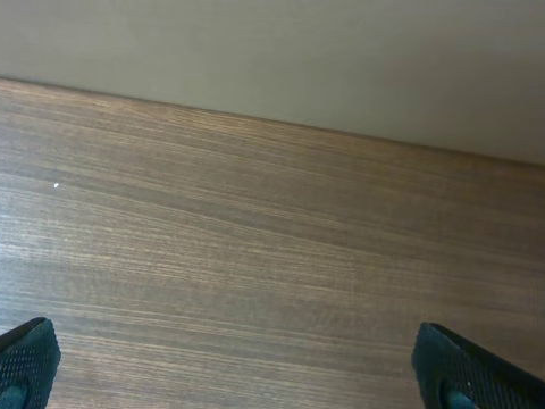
**the depth at the surface at [98, 263]?**
31.7 cm.

**Quick one: depth of the surface at [65, 385]?**
28.1 cm.

**So which is further, the surface at [312, 61] or the surface at [309, 241]?**
The surface at [309, 241].

